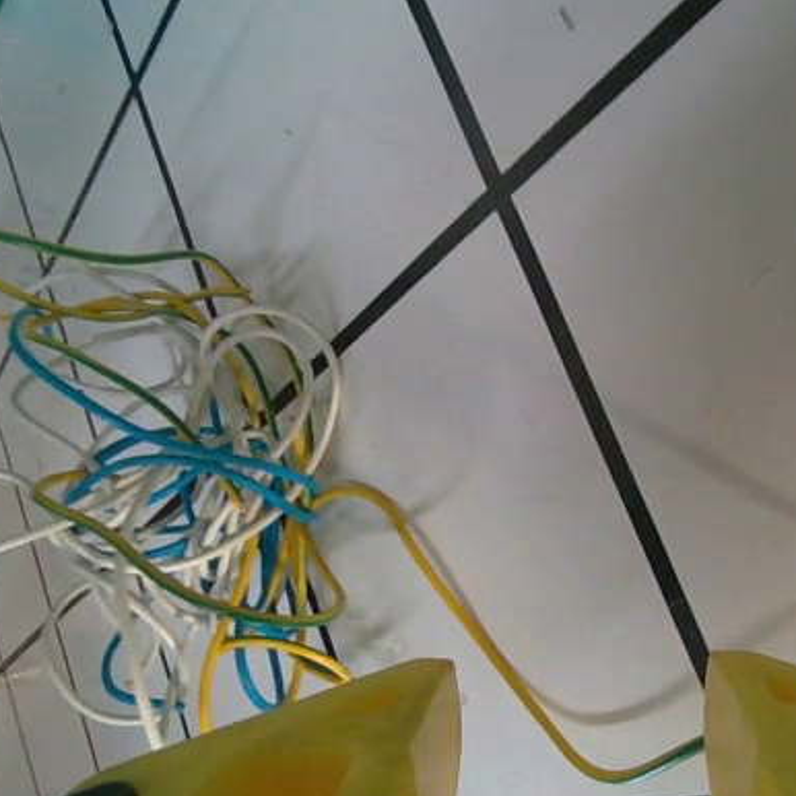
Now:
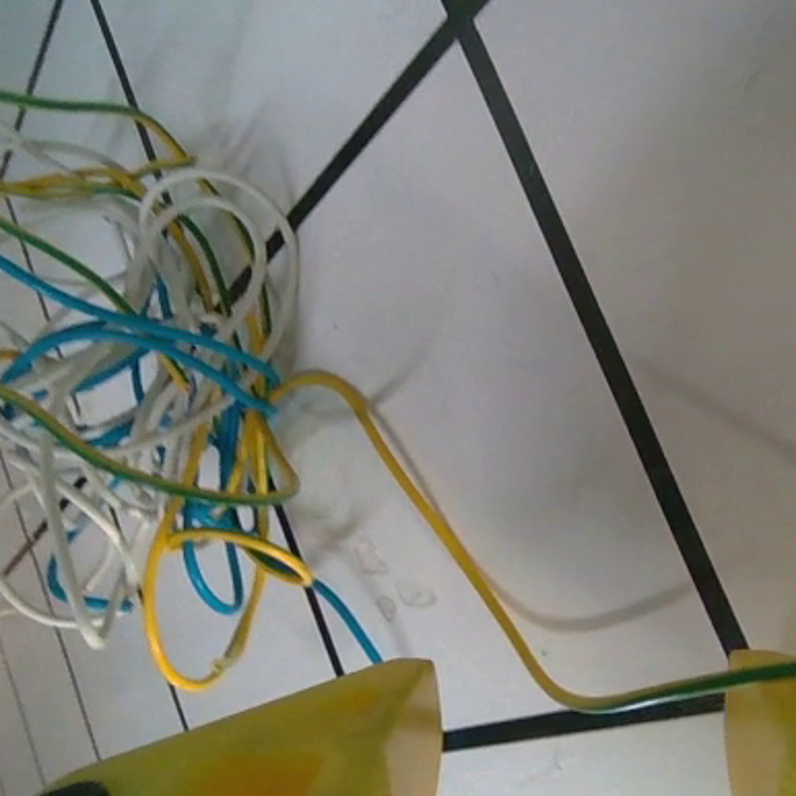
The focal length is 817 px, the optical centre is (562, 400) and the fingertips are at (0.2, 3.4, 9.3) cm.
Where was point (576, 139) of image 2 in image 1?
[603, 307]
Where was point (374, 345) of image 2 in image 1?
[413, 464]
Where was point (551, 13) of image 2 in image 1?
[581, 199]
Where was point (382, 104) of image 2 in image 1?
[424, 257]
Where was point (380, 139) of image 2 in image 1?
[421, 286]
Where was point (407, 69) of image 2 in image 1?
[448, 229]
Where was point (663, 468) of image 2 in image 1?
[672, 579]
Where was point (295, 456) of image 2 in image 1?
[333, 559]
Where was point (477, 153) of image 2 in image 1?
[511, 308]
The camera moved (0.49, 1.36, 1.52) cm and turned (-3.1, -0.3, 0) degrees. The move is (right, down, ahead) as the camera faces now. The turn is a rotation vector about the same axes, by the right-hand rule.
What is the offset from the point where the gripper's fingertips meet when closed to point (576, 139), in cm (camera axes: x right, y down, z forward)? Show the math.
Same point in image 1: (603, 307)
Lens distortion: small
Without the rotation = (603, 307) rotated by (3.1, 0.3, 0) degrees = (608, 262)
Parallax in y = 262 - 139 = 123 px
Pixels from centre = 262 - 400 = -138 px
Depth = (focal length * move down - pixels from centre * move ahead) / parallax = (817 * 1.36 - (-138) * 1.52) / 123 = (1111.12 - (-209.76)) / 123 = 1320.88 / 123 = 10.7 cm
Right of the camera = (x - centre x) * depth / focal length = (576 - 562) * 10.7 / 817 = 0.2 cm
Down from the camera = (y - centre y) * depth / focal length = (139 - 400) * 10.7 / 817 = -3.4 cm
From the fingertips = (right, down, depth) - fingertips = (0.2, -3.4, 10.7) - (0.2, 3.4, 9.3) = (0.0, -6.8, 1.4) cm
Between the fingers? no
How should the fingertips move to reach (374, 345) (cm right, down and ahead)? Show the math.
Same point in image 1: (413, 464)
Lens distortion: small
Without the rotation = (413, 464) rotated by (3.1, 0.3, 0) degrees = (418, 420)
Parallax in y = 420 - 345 = 75 px
Pixels from centre = 420 - 400 = 20 px
Depth = (focal length * move down - pixels from centre * move ahead) / parallax = (817 * 1.36 - 20 * 1.52) / 75 = (1111.12 - 30.4) / 75 = 1080.72 / 75 = 14.4 cm
Right of the camera = (x - centre x) * depth / focal length = (374 - 562) * 14.4 / 817 = -3.3 cm
Down from the camera = (y - centre y) * depth / focal length = (345 - 400) * 14.4 / 817 = -1.0 cm
From the fingertips = (right, down, depth) - fingertips = (-3.3, -1.0, 14.4) - (0.2, 3.4, 9.3) = (-3.5, -4.4, 5.1) cm
Between the fingers? no
